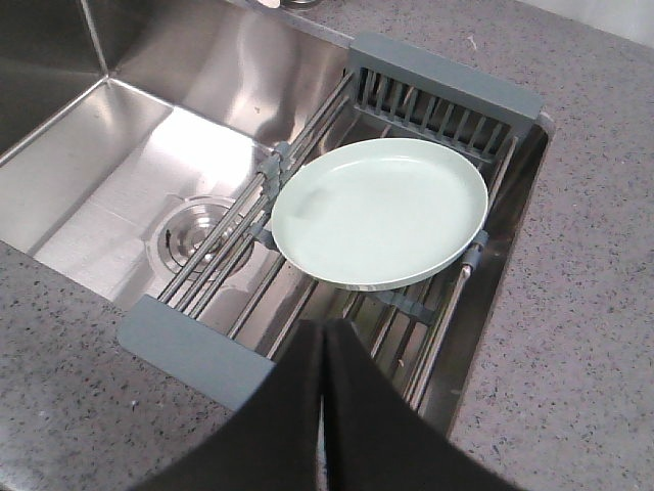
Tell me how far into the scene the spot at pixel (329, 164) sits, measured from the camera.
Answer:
Approximately 19.3 inches.
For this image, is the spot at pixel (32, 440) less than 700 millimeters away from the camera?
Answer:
Yes.
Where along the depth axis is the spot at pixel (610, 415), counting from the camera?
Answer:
Approximately 12.2 inches.
